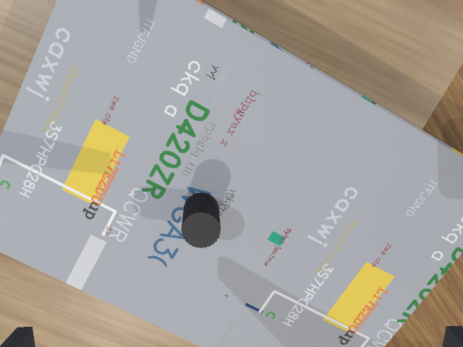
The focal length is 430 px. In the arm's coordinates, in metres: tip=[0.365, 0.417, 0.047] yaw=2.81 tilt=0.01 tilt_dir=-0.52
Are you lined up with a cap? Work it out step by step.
Cap: pixel (201, 220)
Going straight down, the gripper lands at: (221, 195)
Error right in the image ≈ -0.010 m
Error up in the image ≈ -0.002 m
Image right, in the arm's axes = (cos(yaw), sin(yaw)) = (cos(2.81), sin(2.81)) = (-0.946, 0.326)
Image up, in the arm's axes = (-sin(yaw), cos(yaw)) = (-0.326, -0.946)
Move = error right × image right + error up × image up = -0.010 × (-0.946, 0.326) + (-0.002) × (-0.326, -0.946) = (0.010, -0.001) m
Target = tip + move = (0.365, 0.417) + (0.010, -0.001) = (0.375, 0.416) m
Length of the move = √(0.010² + (-0.001)²) = 0.010 m
Lined up (within 0.02 m)? 0.010 < 0.02, so yes
